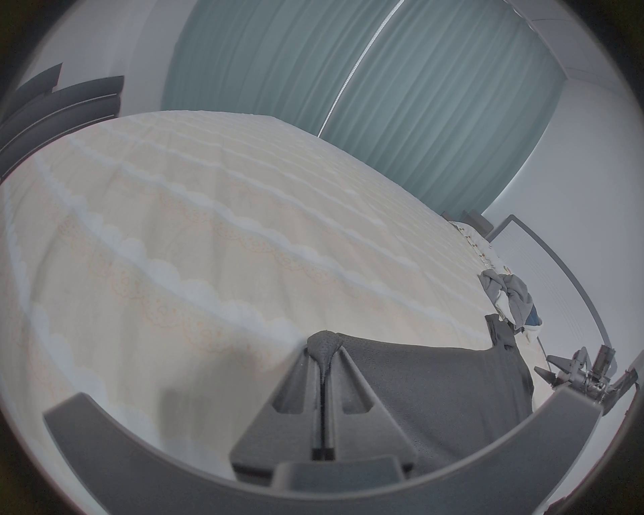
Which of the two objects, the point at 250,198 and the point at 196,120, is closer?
the point at 250,198

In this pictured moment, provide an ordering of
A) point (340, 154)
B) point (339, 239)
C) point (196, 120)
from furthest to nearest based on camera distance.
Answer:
1. point (340, 154)
2. point (196, 120)
3. point (339, 239)

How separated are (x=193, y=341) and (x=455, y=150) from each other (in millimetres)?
1753

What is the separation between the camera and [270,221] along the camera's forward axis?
0.537 ft

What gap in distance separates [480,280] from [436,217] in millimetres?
551

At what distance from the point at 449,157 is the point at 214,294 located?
170.7 cm

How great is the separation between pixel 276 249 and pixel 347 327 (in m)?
0.08

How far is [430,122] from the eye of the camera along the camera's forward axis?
956 millimetres

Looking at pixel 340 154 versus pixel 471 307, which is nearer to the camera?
pixel 471 307

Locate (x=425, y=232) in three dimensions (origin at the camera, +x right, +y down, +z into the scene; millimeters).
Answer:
(304, -72, 456)

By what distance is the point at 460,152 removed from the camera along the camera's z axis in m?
1.04

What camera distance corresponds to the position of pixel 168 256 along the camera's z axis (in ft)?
0.30

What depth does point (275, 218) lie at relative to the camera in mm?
171

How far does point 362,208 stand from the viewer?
0.31 metres

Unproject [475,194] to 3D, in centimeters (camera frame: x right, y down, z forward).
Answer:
(145.6, -58.9, 125.1)

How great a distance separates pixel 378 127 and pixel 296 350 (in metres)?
1.45

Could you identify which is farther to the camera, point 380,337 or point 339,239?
point 339,239

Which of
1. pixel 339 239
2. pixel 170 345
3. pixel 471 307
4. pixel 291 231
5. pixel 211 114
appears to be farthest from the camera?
pixel 211 114

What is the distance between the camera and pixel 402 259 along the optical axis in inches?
9.69

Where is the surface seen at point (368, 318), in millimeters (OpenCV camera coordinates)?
(40, 51, 138)

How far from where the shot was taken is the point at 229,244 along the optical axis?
12.3 centimetres

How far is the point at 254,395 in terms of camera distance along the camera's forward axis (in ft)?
0.22

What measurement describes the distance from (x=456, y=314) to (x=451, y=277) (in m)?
0.13
